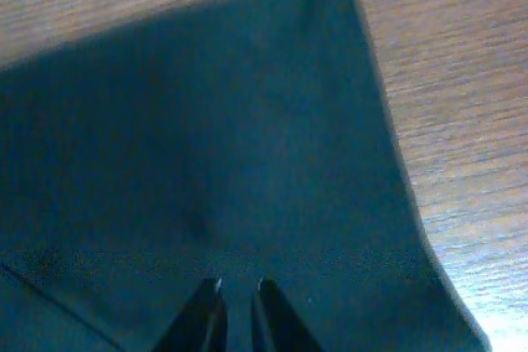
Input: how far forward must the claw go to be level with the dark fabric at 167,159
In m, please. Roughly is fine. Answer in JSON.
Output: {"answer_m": 0.05}
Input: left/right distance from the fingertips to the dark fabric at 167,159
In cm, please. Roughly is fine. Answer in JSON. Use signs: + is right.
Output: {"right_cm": -2}
